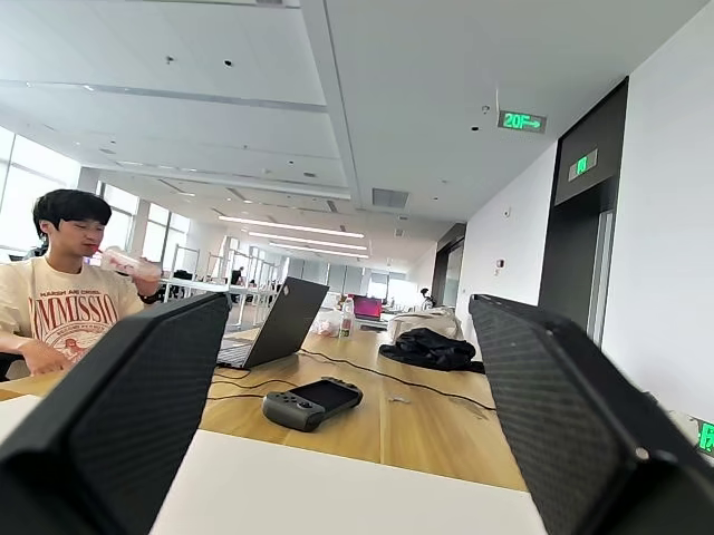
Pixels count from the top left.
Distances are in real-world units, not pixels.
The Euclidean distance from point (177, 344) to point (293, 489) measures 338 millimeters.
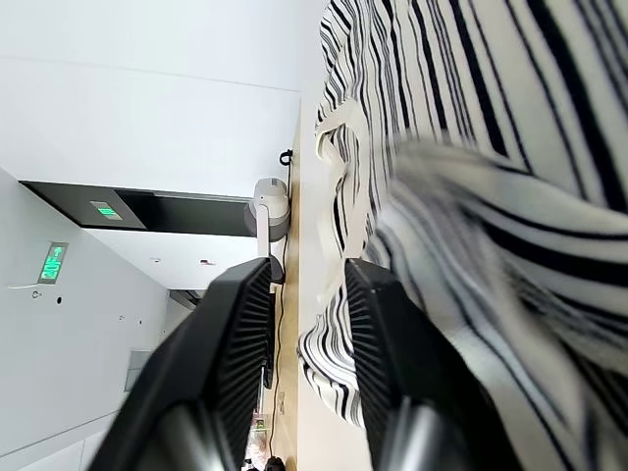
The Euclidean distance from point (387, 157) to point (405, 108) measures 21 millimeters.
